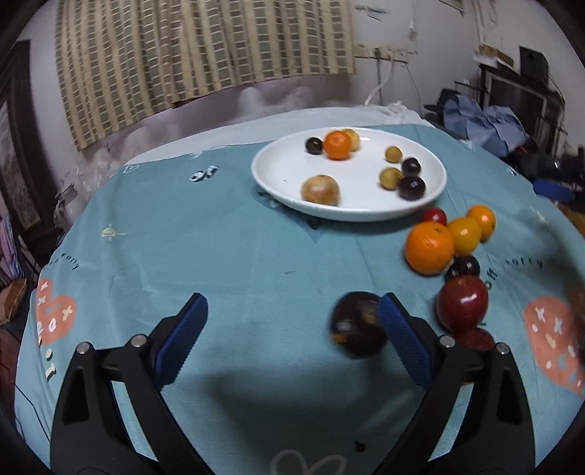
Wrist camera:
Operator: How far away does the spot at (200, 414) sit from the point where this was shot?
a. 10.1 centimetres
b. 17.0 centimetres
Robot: a
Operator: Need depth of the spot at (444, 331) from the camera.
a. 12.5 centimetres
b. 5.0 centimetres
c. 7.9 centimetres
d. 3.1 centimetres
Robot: a
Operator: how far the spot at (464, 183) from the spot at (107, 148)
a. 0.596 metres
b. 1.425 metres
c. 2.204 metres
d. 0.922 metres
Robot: b
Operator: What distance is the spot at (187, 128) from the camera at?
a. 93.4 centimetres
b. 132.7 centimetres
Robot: a
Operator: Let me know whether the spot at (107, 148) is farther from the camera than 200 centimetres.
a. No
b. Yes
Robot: a
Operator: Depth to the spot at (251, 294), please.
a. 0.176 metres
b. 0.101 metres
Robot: a
